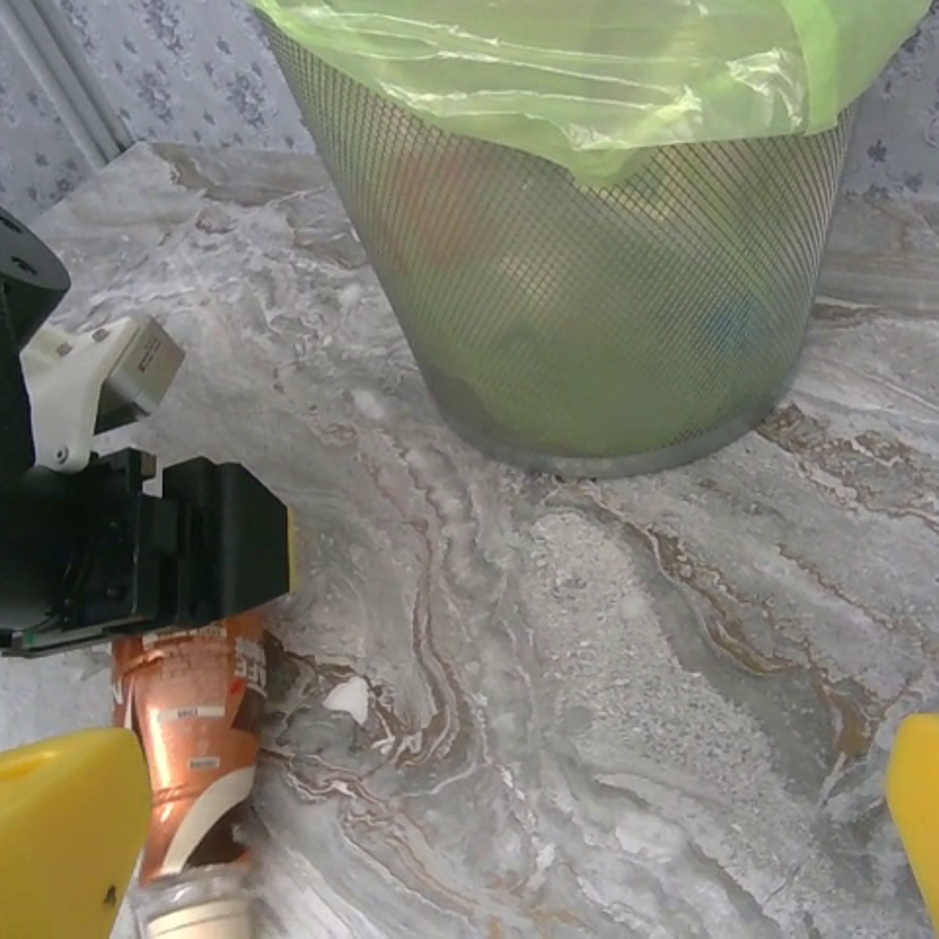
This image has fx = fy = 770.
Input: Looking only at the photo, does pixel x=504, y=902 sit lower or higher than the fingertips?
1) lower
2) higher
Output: 1
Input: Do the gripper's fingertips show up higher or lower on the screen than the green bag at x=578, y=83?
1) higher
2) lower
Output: 2
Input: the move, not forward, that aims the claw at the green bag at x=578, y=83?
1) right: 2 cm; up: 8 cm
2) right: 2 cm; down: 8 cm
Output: 1
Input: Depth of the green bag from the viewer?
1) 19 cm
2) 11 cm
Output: 1
